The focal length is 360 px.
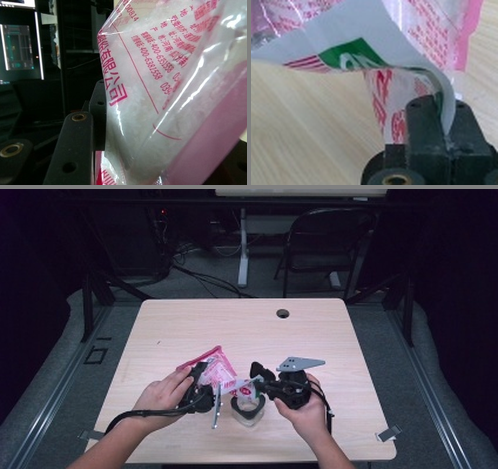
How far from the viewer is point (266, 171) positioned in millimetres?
327

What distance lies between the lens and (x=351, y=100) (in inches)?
13.78

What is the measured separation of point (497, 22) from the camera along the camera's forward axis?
0.357 meters

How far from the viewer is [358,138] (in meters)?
0.316

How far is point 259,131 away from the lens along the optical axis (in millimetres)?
363

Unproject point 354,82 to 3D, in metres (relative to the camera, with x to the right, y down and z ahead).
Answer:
(-0.019, -0.010, 0.365)

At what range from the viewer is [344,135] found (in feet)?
1.064

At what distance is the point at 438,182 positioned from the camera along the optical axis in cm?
8.1

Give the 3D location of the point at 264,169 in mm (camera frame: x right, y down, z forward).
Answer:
(-98, 70, 329)

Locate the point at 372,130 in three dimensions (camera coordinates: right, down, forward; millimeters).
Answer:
(-1, 34, 317)

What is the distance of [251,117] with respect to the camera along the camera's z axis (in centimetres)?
38.2

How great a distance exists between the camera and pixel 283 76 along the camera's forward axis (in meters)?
0.411
